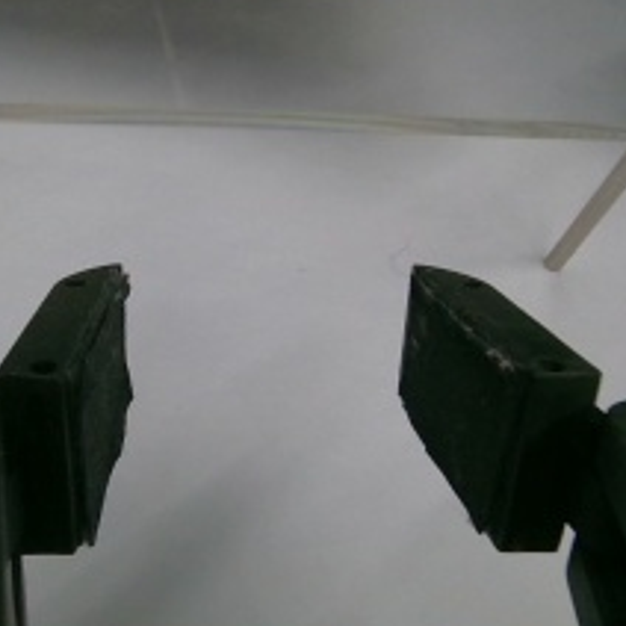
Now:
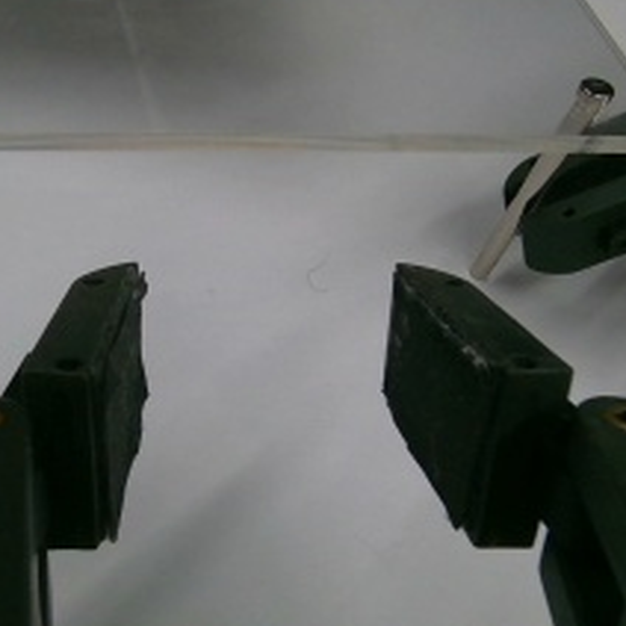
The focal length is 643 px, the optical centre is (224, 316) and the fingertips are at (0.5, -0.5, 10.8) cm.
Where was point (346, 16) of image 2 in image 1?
[437, 11]
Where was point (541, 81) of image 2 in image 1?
out of view
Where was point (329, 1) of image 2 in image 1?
out of view
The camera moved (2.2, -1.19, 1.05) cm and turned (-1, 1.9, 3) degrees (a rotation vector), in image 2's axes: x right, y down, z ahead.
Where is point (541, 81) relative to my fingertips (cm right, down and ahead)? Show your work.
Match in image 1: out of view, so can't triangulate
Depth by eye ≈ 15.6 cm
Right of the camera = (x - centre x) * depth / focal length = (541 - 224) * 15.6 / 643 = 7.7 cm
Down from the camera = (y - centre y) * depth / focal length = (81 - 316) * 15.6 / 643 = -5.7 cm
From the fingertips = (right, down, depth) - fingertips = (7.7, -5.7, 15.6) - (0.5, -0.5, 10.8) = (7.2, -5.2, 4.8) cm
Between the fingers? no
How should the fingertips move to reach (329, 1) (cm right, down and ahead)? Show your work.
Match in image 1: out of view, so can't triangulate
Depth by eye ≈ 17.0 cm
Right of the camera = (x - centre x) * depth / focal length = (329 - 224) * 17.0 / 643 = 2.8 cm
Down from the camera = (y - centre y) * depth / focal length = (1 - 316) * 17.0 / 643 = -8.3 cm
From the fingertips = (right, down, depth) - fingertips = (2.8, -8.3, 17.0) - (0.5, -0.5, 10.8) = (2.3, -7.8, 6.2) cm
Between the fingers? no
